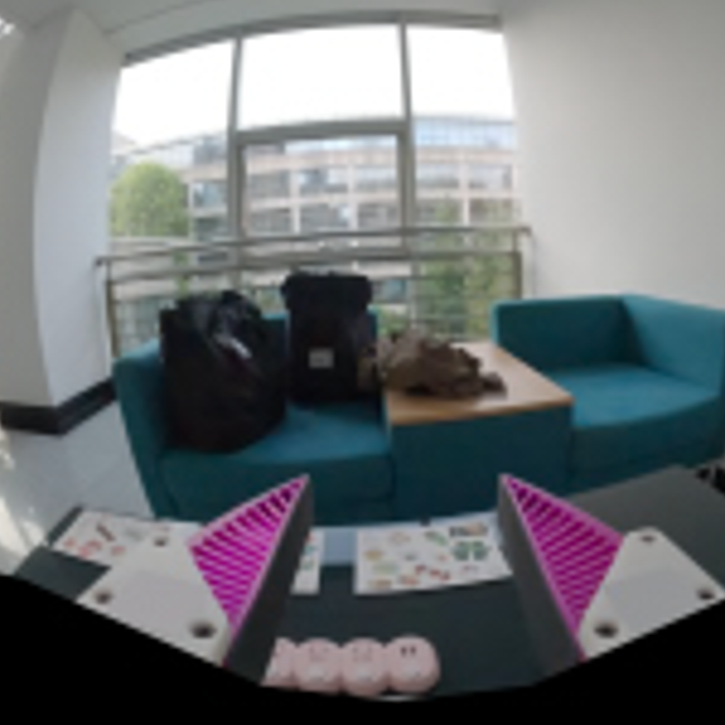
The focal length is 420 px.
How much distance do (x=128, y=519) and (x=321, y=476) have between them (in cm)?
46.8

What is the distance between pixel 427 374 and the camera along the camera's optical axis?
1.041 m

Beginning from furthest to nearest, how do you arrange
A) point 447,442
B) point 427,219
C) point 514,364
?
point 427,219
point 514,364
point 447,442

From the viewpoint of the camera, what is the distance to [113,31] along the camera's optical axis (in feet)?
6.820

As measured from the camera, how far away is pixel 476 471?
3.204 feet

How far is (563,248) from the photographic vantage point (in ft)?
7.341

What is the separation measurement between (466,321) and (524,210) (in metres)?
0.934

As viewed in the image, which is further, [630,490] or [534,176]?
[534,176]

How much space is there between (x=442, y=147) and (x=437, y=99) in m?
0.406

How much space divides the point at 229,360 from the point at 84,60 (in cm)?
306.3

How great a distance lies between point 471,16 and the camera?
8.051 ft

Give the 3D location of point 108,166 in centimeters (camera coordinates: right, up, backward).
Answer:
(-219.2, 155.7, -279.6)

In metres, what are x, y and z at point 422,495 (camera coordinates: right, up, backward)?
(0.141, -0.326, -0.991)

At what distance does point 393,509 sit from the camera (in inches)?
39.44

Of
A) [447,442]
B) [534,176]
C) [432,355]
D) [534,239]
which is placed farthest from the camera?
[534,239]

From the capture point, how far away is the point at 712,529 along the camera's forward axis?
446 mm

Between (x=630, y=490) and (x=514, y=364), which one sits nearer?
(x=630, y=490)

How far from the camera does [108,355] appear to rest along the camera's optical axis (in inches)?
119.50

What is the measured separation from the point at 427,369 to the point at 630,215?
1.297 meters

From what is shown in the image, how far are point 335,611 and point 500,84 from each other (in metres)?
3.469

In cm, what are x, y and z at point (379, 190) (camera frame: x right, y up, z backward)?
(11.2, 126.3, -295.0)

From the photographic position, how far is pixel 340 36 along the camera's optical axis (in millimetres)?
2610
